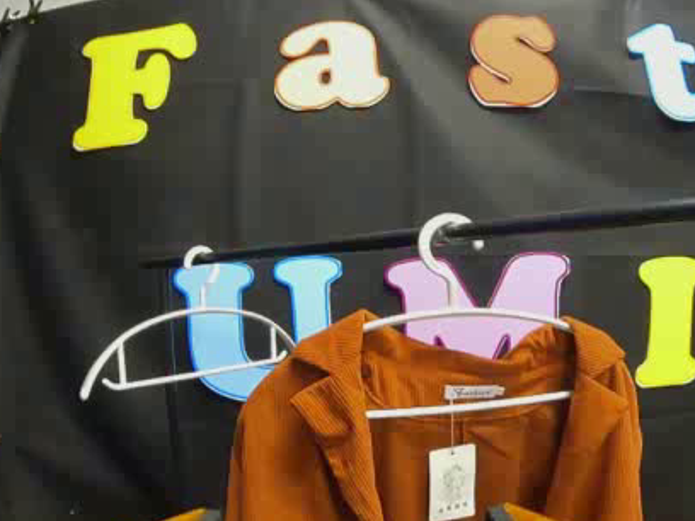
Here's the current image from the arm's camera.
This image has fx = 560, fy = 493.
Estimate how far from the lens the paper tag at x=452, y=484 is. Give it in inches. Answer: 19.3 inches
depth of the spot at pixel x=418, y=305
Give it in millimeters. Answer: 1040 millimeters
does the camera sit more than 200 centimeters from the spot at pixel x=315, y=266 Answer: nope
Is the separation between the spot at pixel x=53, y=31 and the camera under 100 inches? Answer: yep
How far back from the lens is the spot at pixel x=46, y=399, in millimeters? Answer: 1038 millimeters
